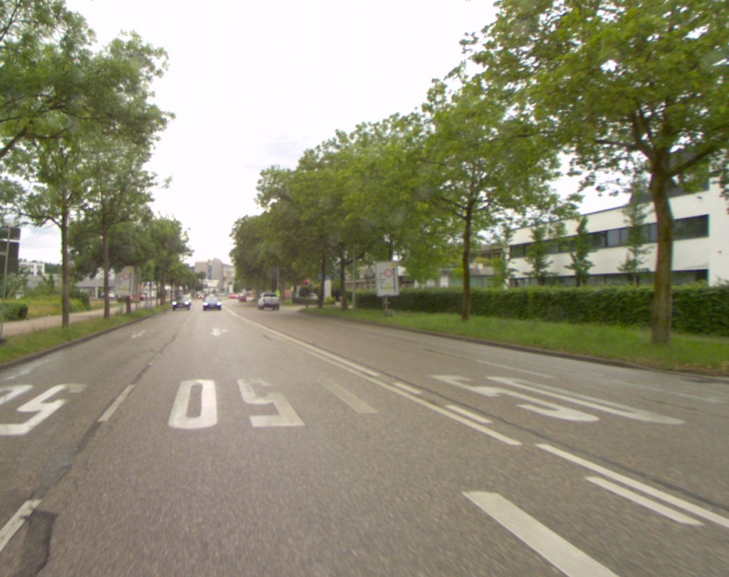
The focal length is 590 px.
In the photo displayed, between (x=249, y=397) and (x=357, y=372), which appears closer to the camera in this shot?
(x=249, y=397)

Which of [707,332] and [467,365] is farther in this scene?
[707,332]

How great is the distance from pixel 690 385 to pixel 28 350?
15093mm

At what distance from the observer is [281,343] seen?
739 inches

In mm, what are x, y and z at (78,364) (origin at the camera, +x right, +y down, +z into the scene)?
(-7041, 1890, 13381)

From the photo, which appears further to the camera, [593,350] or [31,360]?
[593,350]

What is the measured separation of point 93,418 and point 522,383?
7859 millimetres

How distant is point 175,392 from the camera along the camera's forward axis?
9.32 m

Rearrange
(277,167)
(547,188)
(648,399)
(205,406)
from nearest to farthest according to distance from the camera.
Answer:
(205,406) < (648,399) < (547,188) < (277,167)

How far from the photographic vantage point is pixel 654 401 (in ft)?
35.4

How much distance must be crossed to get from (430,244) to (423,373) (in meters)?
27.9

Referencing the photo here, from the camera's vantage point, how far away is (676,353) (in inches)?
634

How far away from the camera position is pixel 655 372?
15.0 m

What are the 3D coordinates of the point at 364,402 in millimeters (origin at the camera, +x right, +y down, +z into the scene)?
(-93, 1711, 9120)

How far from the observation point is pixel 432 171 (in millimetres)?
24600

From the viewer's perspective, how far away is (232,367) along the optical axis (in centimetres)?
1292

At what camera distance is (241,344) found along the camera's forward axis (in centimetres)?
1929

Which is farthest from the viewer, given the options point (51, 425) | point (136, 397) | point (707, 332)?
point (707, 332)

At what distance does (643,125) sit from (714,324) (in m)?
7.57

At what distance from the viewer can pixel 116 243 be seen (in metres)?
35.9

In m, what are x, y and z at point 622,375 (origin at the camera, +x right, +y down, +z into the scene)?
(5.20, 1.87, 14.56)

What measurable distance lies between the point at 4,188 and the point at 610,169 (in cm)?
1971

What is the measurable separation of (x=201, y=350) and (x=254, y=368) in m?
4.69
